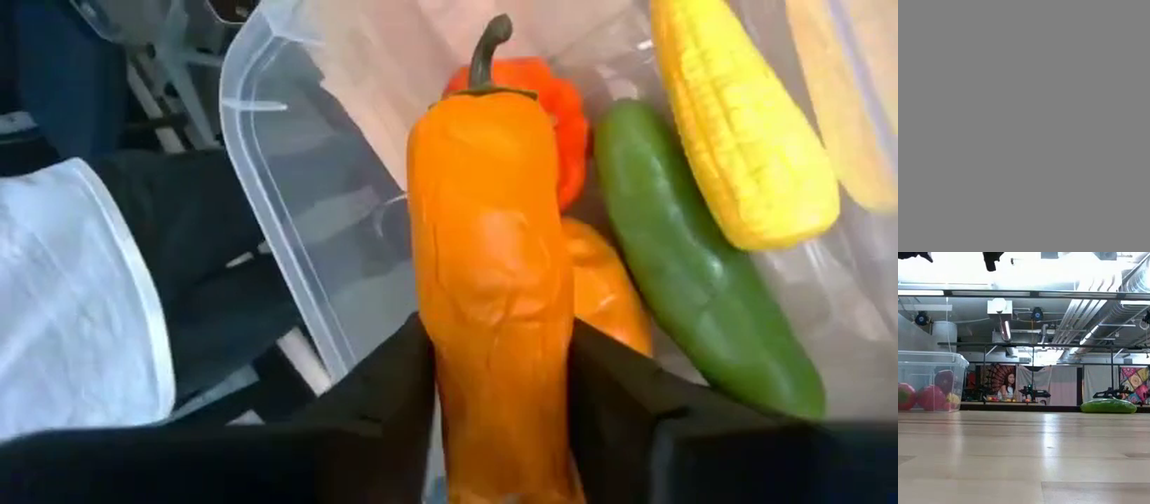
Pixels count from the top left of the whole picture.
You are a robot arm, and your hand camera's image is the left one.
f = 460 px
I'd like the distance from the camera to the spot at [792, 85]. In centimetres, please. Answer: 19.1
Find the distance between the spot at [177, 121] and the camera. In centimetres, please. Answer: 170.6
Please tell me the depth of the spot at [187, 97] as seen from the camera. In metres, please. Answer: 1.677
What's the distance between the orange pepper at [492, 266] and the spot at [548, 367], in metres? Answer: 0.022
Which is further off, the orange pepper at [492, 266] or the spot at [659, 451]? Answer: orange pepper at [492, 266]
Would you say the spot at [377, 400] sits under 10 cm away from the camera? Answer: Yep.
